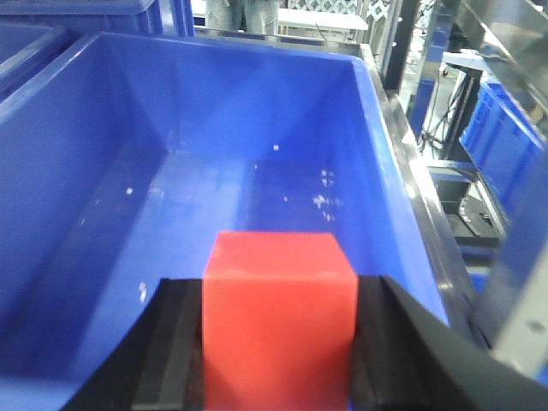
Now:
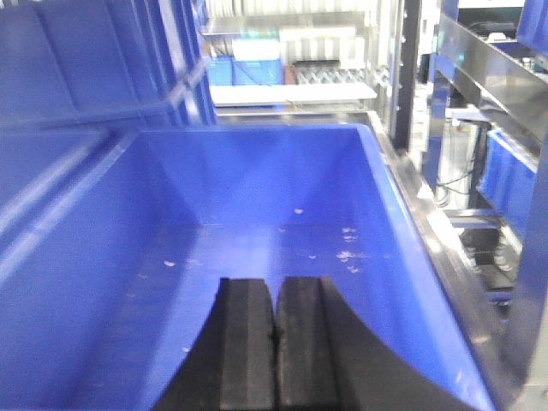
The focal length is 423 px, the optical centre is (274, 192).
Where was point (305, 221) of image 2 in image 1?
[281, 158]
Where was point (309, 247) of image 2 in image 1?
[283, 186]
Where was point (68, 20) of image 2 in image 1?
out of view
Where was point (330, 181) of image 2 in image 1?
[315, 118]
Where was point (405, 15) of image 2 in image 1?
out of view
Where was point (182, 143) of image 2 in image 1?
[151, 54]
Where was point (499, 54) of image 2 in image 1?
out of view
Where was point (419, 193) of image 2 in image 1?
[403, 139]
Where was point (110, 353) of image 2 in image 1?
[55, 282]
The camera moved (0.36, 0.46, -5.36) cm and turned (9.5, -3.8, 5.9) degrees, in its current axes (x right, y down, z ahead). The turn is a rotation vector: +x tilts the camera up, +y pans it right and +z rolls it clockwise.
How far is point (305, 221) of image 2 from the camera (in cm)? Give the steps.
In image 1: (281, 158)
Lens distortion: small
Without the rotation = (281, 158) rotated by (-9.5, 3.8, -5.9) degrees = (309, 226)
Parallax in y = 226 − 221 = 5 px, too small to triangulate
Depth ≈ 68.6 cm
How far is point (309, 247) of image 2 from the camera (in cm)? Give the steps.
In image 1: (283, 186)
Lens distortion: small
Without the rotation = (283, 186) rotated by (-9.5, 3.8, -5.9) degrees = (314, 254)
Parallax in y = 254 − 247 = 7 px, too small to triangulate
Depth ≈ 63.7 cm
